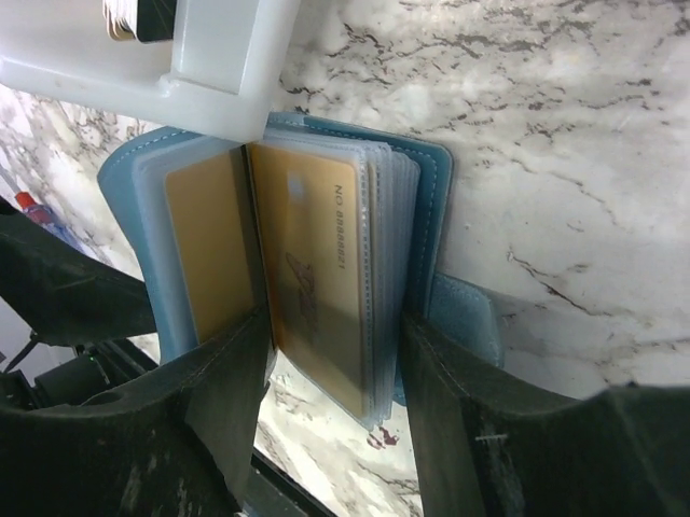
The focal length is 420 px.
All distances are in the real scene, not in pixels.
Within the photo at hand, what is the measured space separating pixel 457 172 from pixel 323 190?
0.039 meters

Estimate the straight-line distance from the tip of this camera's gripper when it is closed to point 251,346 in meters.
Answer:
0.034

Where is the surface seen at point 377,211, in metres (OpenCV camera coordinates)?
(0.008, -0.013, 0.111)

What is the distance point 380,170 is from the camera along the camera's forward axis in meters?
0.107

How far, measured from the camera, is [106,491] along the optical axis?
5.6cm

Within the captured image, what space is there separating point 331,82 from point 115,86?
0.210ft

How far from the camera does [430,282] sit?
0.444 feet

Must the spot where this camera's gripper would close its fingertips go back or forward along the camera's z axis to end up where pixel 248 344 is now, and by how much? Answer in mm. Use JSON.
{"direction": "back", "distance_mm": 29}

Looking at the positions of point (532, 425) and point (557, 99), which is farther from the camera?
point (557, 99)

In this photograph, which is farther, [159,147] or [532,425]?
[159,147]

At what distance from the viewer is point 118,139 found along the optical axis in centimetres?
25.4

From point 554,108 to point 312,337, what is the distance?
10.0cm

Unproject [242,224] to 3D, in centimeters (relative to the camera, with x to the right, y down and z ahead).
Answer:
(-3.4, -1.2, 13.5)

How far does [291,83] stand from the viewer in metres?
0.149

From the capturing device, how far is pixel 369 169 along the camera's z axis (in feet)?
0.345

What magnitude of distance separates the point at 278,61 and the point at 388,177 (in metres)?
0.044

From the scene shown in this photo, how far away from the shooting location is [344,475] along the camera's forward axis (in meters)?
0.227

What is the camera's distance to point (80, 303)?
0.554 ft

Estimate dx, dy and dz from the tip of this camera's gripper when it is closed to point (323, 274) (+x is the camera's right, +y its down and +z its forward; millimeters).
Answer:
(-2, -16, -22)

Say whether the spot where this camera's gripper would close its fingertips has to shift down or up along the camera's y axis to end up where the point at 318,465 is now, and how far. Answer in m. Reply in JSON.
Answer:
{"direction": "down", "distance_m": 0.098}

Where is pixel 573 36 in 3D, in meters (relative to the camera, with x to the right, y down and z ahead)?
(0.050, -0.050, 0.092)

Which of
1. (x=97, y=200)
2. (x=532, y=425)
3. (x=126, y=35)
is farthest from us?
(x=97, y=200)

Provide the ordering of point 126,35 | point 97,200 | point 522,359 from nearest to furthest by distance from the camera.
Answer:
point 126,35 → point 522,359 → point 97,200

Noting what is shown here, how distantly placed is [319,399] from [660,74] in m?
0.185

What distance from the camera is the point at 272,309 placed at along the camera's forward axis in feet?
0.526

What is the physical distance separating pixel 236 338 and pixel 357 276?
0.037m

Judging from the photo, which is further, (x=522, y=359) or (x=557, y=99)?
(x=522, y=359)
